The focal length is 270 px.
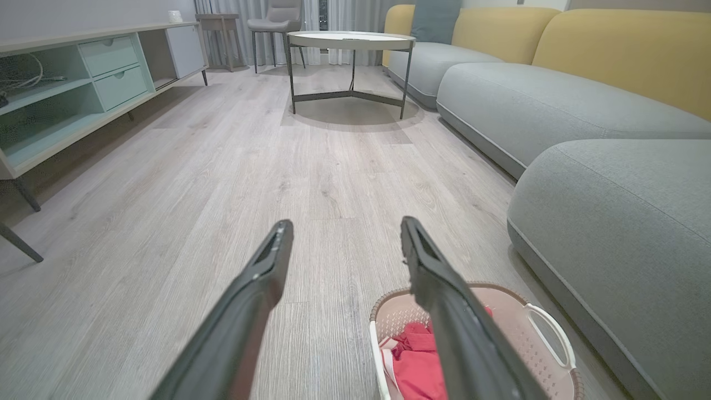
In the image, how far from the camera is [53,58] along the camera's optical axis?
3.539 ft

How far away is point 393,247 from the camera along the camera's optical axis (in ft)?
2.647

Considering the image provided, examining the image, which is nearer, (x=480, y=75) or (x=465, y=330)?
(x=465, y=330)

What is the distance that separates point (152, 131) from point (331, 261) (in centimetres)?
144.7

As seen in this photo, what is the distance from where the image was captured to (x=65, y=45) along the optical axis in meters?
1.060

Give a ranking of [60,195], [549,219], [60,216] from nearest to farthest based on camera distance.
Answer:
[549,219], [60,216], [60,195]

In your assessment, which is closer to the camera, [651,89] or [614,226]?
[614,226]

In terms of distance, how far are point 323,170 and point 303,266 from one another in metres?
0.546

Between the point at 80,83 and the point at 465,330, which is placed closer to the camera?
the point at 465,330

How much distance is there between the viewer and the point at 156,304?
635 mm

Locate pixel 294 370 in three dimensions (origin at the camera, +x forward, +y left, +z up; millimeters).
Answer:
(518, 114, -353)

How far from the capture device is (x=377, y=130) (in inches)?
63.68

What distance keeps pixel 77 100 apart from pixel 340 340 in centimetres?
155.0

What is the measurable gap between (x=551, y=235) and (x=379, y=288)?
41.8 cm

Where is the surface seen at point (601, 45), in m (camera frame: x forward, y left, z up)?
(1.330, -1.285, 0.749)

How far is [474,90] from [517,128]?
0.418 meters

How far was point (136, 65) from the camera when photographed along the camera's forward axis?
1.444 meters

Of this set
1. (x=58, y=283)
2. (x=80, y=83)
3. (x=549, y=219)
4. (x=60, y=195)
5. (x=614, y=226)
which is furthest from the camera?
(x=80, y=83)

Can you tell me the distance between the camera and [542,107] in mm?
971

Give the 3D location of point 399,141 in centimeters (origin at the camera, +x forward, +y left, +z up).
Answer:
(149.2, -25.5, 27.0)

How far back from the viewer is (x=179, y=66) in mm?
1898

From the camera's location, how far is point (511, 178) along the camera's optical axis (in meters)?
1.171

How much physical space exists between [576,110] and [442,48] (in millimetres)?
1641
